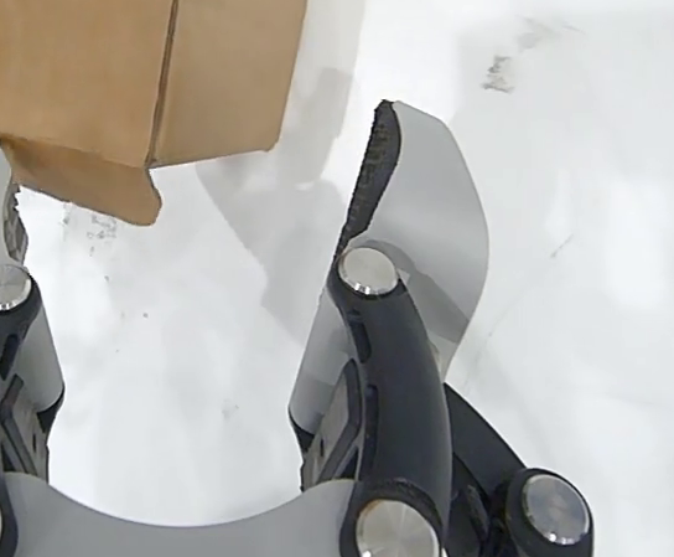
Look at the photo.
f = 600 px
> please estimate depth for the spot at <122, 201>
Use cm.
11.7 cm
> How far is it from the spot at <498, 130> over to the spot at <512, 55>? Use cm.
2.0 cm
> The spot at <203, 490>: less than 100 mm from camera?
No
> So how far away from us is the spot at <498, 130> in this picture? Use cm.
16.2 cm
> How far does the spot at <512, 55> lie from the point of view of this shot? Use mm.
156 mm
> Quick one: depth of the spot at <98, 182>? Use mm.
113 mm
